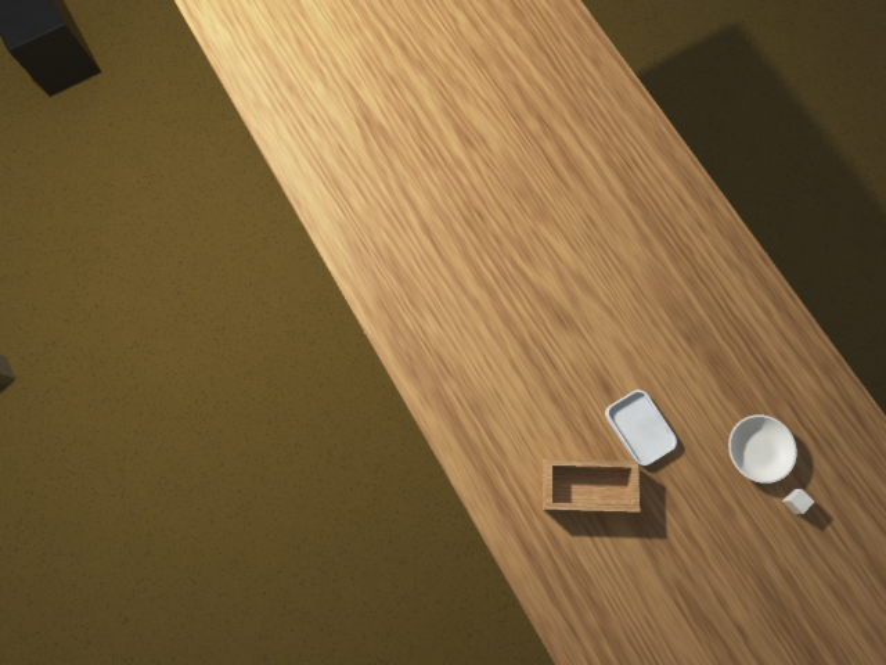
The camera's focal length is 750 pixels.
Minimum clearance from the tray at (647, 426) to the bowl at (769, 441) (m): 0.07 m
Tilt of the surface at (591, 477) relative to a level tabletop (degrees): 0 degrees
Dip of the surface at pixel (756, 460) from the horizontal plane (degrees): 2 degrees
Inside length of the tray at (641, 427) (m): 0.09 m
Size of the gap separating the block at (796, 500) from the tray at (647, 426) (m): 0.16 m
